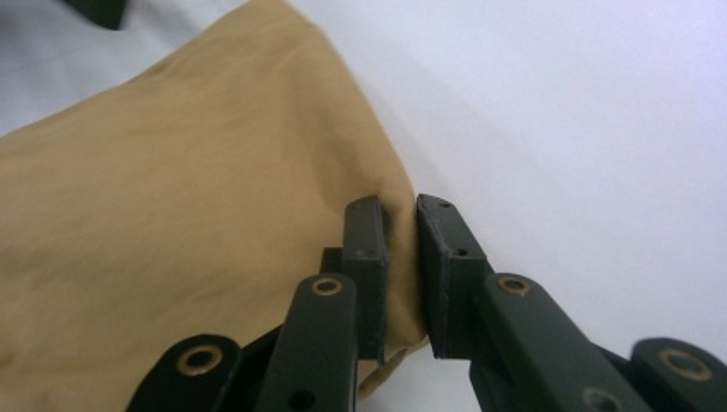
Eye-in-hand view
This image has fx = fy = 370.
1. From where the camera stands, is the surface at [635, 241] or the surface at [278, 272] closer?
1) the surface at [278, 272] 2) the surface at [635, 241]
1
2. What's the camera depth reading for the surface at [232, 241]?
1) 15cm 2) 21cm
1
3. From the camera's point of view, is the surface at [93, 261] or the surface at [532, 244] farther away?
1) the surface at [532, 244] 2) the surface at [93, 261]
1
4. How far are the surface at [635, 241] and the surface at [278, 272] from each other?
1) 8cm 2) 4cm 3) 2cm 4) 15cm
4
5. please estimate depth for the surface at [696, 187]
1) 6cm 2) 18cm 3) 11cm
2
6. What distance separates the surface at [650, 265] from the camera?
1) 16cm 2) 68cm 3) 33cm
1
